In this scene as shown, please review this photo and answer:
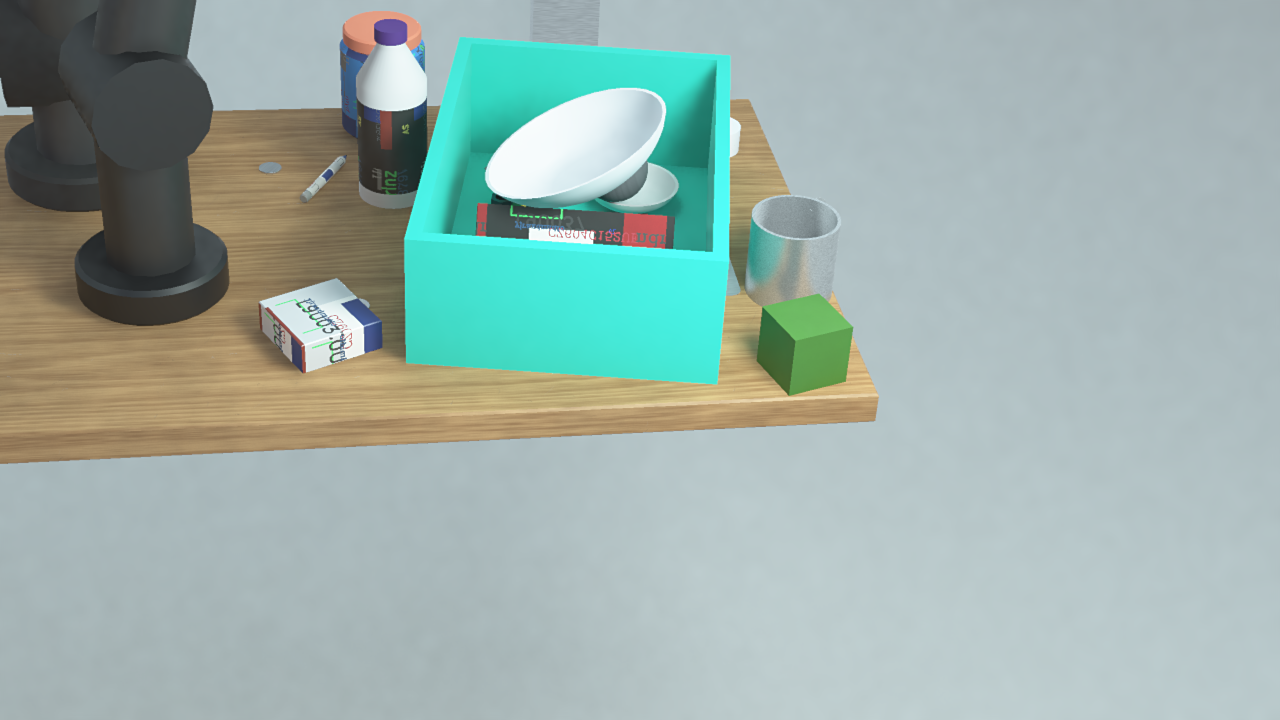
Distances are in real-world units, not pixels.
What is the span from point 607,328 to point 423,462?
1.42 meters

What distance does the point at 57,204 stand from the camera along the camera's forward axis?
1810mm

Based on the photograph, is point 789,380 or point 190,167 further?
point 190,167

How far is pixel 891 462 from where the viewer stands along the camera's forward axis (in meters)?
3.06

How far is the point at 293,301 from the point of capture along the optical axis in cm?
166.4

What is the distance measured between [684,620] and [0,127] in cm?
120.4

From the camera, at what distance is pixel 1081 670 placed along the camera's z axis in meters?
2.69

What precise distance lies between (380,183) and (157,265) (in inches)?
9.99

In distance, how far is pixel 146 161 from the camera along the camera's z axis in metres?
1.59

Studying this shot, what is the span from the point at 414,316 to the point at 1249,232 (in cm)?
249.6

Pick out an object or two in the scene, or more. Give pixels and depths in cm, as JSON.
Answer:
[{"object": "box", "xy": [575, 226], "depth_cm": 169.2}, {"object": "cube", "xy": [804, 344], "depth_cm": 161.4}]

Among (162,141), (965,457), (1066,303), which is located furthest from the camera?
(1066,303)

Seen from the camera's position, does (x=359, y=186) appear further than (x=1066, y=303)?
No

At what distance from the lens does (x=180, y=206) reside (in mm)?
1655

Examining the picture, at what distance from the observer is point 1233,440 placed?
316.1cm

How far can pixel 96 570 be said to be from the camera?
2.75 m

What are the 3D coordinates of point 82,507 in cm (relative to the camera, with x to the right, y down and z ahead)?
(-80.8, 21.4, 286.5)

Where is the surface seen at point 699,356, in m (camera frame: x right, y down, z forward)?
(0.049, -0.003, 1.631)
